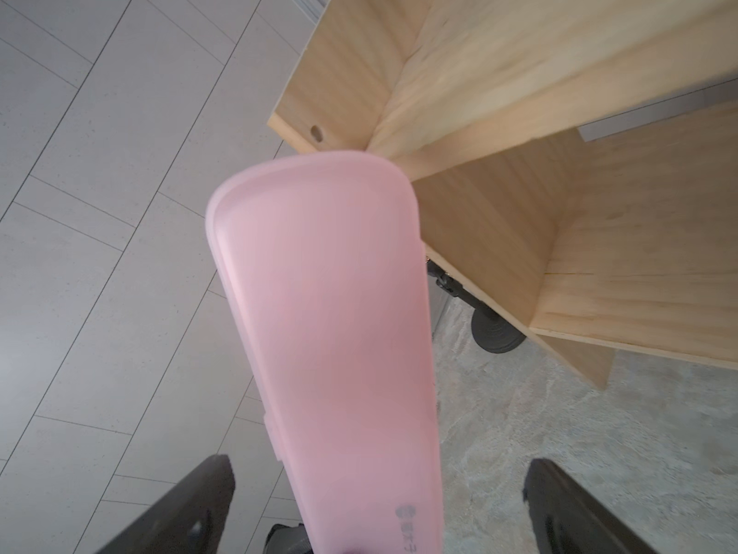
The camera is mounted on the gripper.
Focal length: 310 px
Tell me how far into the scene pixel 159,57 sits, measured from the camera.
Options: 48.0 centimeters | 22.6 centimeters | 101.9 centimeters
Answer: 48.0 centimeters
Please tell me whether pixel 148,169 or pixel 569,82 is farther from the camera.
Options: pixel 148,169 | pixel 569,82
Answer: pixel 148,169
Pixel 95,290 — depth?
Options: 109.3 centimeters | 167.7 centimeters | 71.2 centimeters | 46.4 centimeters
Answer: 46.4 centimeters
